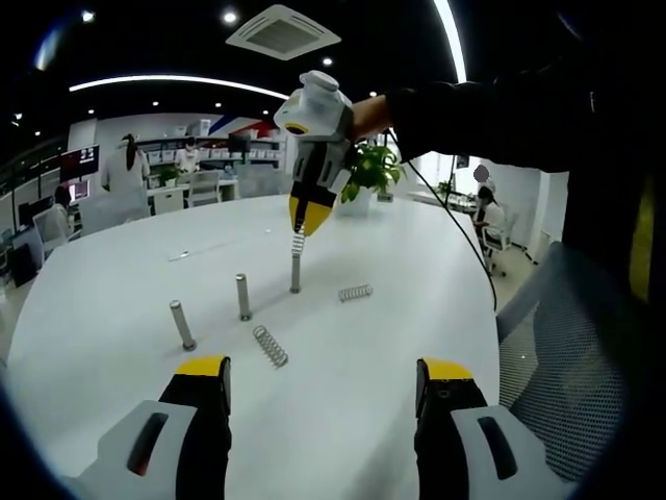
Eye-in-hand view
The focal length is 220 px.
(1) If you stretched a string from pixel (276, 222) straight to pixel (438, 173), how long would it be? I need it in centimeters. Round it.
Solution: 506
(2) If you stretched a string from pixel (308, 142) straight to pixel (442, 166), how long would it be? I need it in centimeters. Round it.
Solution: 534
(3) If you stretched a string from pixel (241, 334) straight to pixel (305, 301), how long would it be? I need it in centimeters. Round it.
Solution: 10
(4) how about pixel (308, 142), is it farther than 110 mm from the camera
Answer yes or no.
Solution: yes
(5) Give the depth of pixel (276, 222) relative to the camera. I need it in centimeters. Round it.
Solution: 70
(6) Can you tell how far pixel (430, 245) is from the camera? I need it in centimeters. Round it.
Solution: 61
